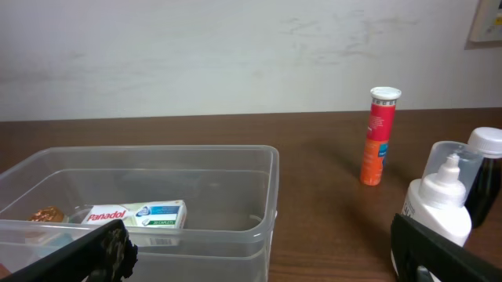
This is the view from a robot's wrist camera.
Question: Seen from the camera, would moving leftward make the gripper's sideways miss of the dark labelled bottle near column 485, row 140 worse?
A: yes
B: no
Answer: A: yes

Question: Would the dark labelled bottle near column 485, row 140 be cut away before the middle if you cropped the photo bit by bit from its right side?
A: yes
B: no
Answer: A: yes

